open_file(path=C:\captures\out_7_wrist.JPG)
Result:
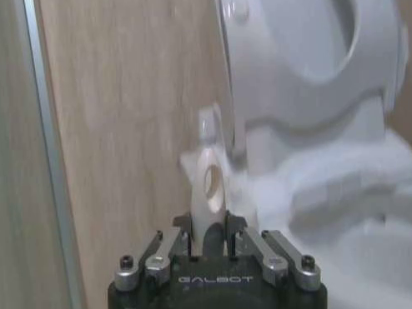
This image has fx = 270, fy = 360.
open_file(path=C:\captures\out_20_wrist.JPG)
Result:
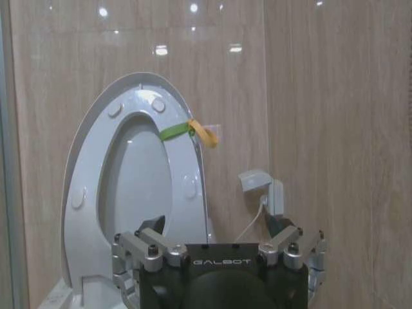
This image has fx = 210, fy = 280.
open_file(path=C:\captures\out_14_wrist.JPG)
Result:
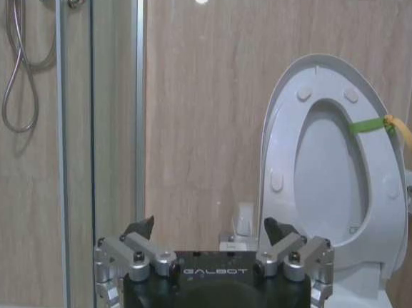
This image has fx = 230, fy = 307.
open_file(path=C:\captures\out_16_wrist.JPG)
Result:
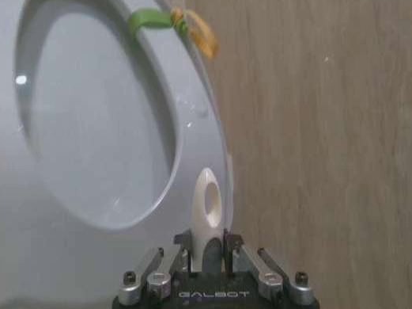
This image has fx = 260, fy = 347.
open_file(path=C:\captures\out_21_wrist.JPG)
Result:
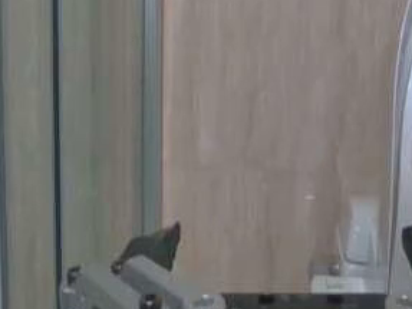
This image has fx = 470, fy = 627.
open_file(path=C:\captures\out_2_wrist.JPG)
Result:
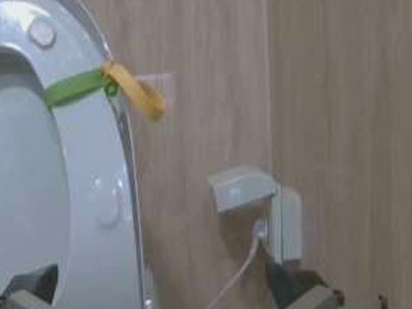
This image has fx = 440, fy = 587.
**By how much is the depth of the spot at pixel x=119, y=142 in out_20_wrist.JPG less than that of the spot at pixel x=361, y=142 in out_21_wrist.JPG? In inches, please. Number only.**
12.8

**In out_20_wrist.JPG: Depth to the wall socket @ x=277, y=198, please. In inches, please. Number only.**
31.4

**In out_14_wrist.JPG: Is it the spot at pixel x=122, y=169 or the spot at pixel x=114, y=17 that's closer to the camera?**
spot at pixel x=114, y=17

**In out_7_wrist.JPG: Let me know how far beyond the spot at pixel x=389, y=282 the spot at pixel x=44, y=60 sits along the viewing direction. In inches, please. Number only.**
7.9

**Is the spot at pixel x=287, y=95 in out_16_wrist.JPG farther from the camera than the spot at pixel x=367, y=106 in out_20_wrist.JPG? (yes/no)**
Yes.

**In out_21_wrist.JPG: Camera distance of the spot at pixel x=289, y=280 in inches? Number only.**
39.0

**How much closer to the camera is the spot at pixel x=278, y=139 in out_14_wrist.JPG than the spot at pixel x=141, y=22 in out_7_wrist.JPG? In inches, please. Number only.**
6.1

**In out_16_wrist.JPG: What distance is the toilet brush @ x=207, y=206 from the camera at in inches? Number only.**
7.5

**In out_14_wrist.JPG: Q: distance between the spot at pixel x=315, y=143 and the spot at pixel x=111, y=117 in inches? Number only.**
25.4

